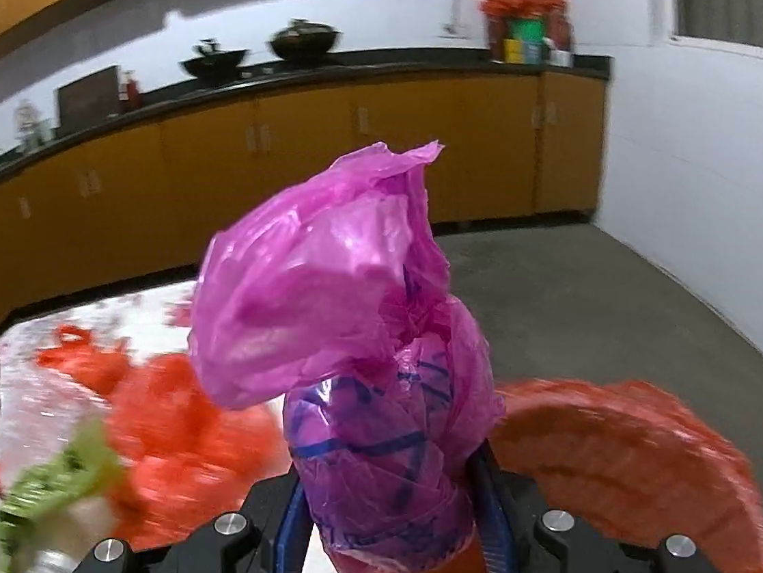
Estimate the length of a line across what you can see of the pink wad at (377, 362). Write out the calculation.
Actual span ≈ 6.6 cm
Edges: (215, 402), (483, 336)
Span in pixels = √((483 - 215)² + (402 - 336)²) = 276 px
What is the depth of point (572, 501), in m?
0.337
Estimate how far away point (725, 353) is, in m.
1.058
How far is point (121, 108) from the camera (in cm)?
155.1
